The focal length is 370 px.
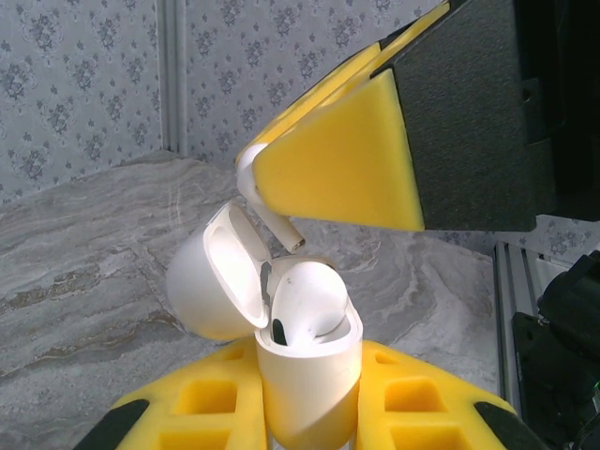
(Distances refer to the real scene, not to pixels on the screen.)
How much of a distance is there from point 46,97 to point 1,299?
1.157 ft

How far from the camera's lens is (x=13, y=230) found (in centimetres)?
49.5

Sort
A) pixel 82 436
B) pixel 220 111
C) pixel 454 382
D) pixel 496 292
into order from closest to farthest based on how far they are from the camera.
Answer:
pixel 454 382, pixel 82 436, pixel 496 292, pixel 220 111

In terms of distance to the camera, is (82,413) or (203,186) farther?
(203,186)

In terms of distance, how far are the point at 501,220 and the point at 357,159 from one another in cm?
3.7

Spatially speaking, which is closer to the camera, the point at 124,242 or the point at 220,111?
the point at 124,242

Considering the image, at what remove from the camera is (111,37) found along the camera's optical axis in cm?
65.1

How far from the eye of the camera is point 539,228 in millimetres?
642

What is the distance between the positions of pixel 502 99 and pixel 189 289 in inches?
2.88

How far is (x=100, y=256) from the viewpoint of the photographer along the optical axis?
475mm

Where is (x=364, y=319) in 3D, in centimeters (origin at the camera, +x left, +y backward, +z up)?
(-7.3, -44.9, -11.4)

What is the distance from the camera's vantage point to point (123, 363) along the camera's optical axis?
0.35 metres

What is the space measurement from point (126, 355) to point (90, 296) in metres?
0.10

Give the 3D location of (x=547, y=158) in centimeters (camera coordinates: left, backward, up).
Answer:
(-6.0, -8.9, 1.6)

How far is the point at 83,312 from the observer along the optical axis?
15.48 inches

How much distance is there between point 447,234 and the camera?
70.6 centimetres

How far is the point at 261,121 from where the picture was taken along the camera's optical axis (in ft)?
2.54

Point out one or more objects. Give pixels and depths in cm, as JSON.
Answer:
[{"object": "earbud", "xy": [270, 210], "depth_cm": 9.5}, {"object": "open charging case", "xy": [309, 361], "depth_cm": 6.3}]
